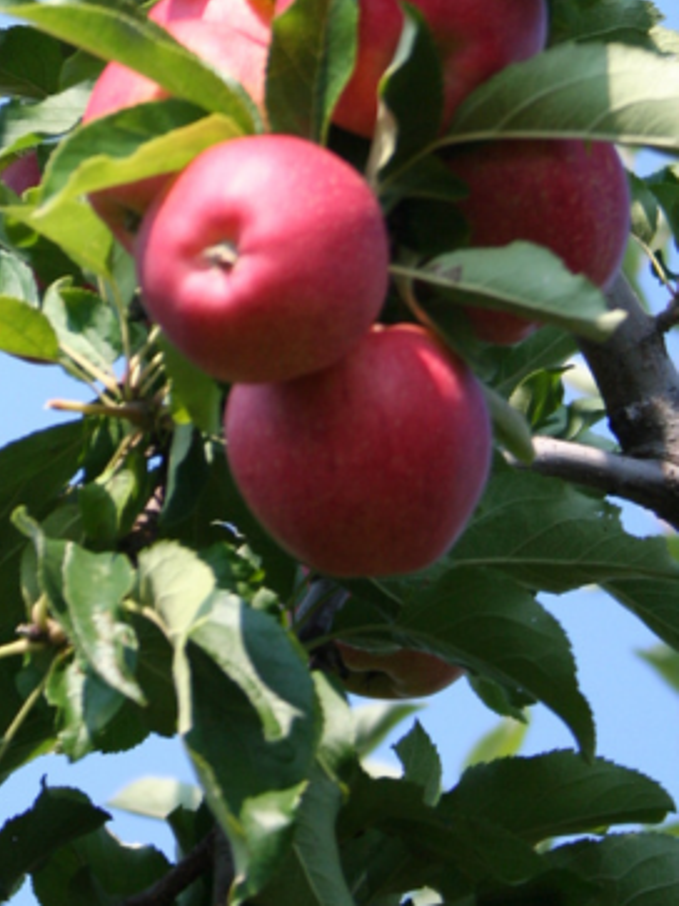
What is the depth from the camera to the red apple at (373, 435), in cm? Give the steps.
Opposite edges: (225, 450), (491, 450)
Physical span across the line of sight ~ 7.7 cm
Span in the image = 491 - 225 = 266 px
Focal length ~ 9070 px
Depth = focal length * physical span / span in the image = 9070 * 7.7 / 266 = 262.6 cm
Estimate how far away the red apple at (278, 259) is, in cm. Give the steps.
Opposite edges: (137, 259), (389, 259)
Physical span across the line of sight ~ 7.3 cm
Span in the image = 389 - 137 = 252 px
Depth = focal length * physical span / span in the image = 9070 * 7.3 / 252 = 262.7 cm
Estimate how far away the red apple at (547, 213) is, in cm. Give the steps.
Opposite edges: (511, 140), (511, 344)
Physical span across the line of sight ~ 6.0 cm
Span in the image = 344 - 140 = 204 px
Depth = focal length * physical span / span in the image = 9070 * 6.0 / 204 = 266.8 cm
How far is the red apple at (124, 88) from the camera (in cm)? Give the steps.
Opposite edges: (266, 21), (91, 204)
Physical span across the line of sight ~ 7.5 cm
Span in the image = sqrt((266 - 91)**2 + (204 - 21)**2) = 253 px
Depth = focal length * physical span / span in the image = 9070 * 7.5 / 253 = 268.9 cm
